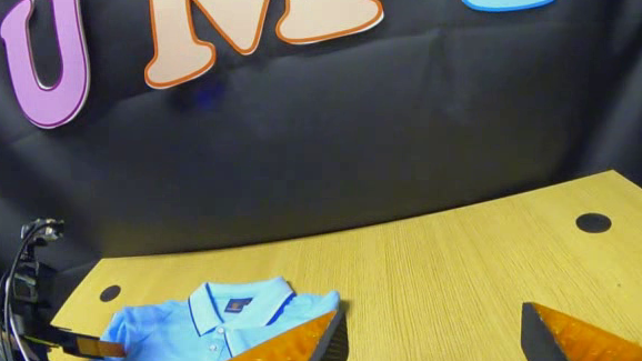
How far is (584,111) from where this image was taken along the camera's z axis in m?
0.477

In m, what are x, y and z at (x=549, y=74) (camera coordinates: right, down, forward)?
(0.349, -0.191, 0.450)

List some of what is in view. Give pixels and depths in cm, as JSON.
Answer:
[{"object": "shirt", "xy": [207, 320], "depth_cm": 44.9}]

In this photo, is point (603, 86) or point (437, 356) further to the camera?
point (603, 86)

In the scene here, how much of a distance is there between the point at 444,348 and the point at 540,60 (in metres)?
0.481

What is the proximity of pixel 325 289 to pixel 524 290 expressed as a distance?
0.831 feet

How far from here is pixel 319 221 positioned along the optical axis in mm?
584

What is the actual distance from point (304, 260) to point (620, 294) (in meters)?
0.432

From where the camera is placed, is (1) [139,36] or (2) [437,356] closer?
(2) [437,356]

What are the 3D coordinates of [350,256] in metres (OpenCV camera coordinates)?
(0.039, 0.126, 0.513)

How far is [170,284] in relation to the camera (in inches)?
21.99

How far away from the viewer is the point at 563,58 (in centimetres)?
43.7

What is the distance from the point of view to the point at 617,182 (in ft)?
1.447

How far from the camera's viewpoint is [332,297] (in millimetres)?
407

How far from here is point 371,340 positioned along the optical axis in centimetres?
34.8

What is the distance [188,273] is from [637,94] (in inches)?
36.22

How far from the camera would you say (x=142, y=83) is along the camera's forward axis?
485 mm

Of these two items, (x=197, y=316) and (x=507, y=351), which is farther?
(x=197, y=316)
